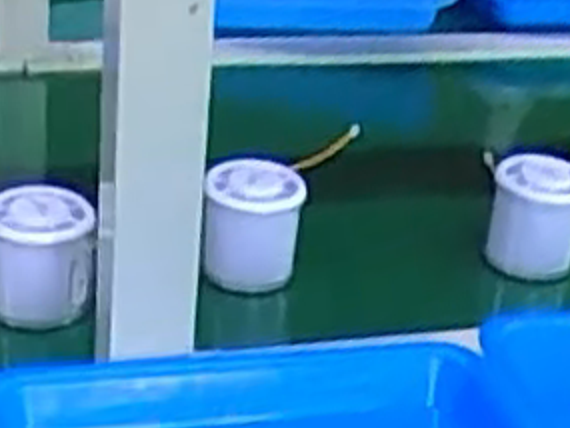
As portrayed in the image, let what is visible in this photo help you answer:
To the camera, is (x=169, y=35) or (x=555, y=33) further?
(x=555, y=33)

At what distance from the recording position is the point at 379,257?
883 millimetres

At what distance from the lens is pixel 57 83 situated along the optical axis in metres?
1.058

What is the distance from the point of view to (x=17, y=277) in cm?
70.1

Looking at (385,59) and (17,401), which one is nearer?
(17,401)

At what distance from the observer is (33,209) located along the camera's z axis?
718mm

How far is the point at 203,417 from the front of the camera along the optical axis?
633mm

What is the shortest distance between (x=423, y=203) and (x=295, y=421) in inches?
12.26

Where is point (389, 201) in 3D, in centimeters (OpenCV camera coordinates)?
(7.0, -0.9, 91.7)

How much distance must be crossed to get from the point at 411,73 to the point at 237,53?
0.182m

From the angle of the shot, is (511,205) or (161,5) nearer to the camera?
(161,5)

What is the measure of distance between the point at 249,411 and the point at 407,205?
310 millimetres

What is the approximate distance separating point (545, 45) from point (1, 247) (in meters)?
0.743

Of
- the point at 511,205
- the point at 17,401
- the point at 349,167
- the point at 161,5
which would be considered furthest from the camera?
the point at 349,167

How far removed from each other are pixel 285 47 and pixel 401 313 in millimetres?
403

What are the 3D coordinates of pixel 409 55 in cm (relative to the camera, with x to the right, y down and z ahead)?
(11.3, -14.5, 123.7)

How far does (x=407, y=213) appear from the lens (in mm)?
912

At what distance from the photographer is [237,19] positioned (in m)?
1.159

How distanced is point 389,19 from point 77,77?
31.8 centimetres

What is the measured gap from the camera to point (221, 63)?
112.9cm

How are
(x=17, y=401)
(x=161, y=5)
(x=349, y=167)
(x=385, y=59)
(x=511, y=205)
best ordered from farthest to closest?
(x=385, y=59) > (x=349, y=167) > (x=511, y=205) > (x=17, y=401) > (x=161, y=5)

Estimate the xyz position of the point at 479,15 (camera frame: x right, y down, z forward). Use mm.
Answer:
(179, -184, 1253)

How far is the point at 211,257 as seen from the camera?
0.765m
